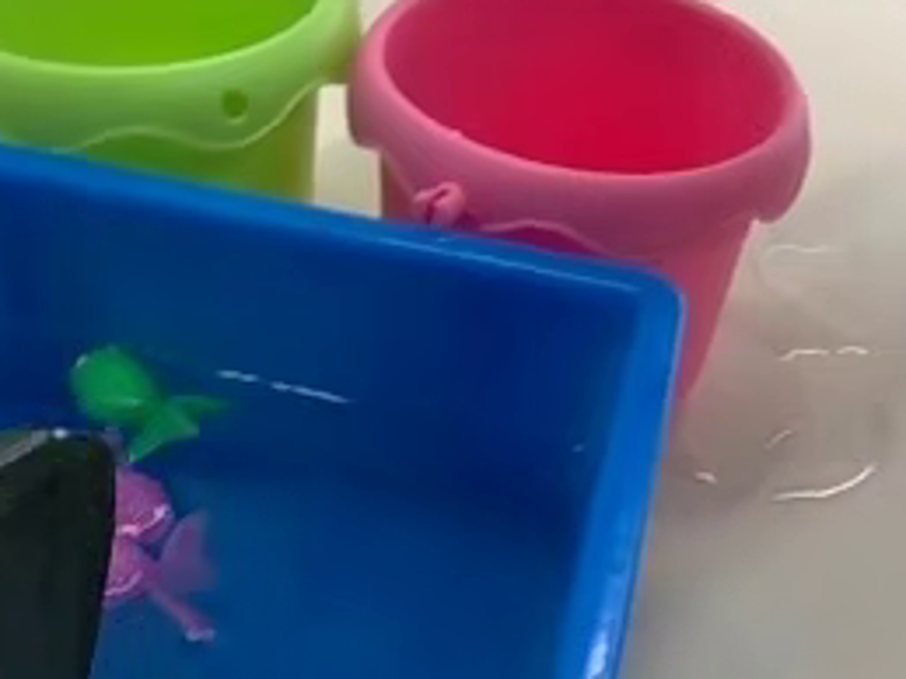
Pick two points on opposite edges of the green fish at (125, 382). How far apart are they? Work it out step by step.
Physical size ≈ 3.0 cm
Edges: (94, 351), (183, 440)
Apparent size = sqrt((183 - 94)^2 + (440 - 351)^2) = 126 px
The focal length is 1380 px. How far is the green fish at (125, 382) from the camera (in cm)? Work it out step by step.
Distance = focal length * physical size / apparent size = 1380 * 3.0 / 126 = 32.9 cm
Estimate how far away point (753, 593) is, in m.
0.346
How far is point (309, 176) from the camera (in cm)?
36.8
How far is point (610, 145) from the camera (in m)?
0.410
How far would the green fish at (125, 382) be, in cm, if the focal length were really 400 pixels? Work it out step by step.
Distance = focal length * physical size / apparent size = 400 * 3.0 / 126 = 9.5 cm
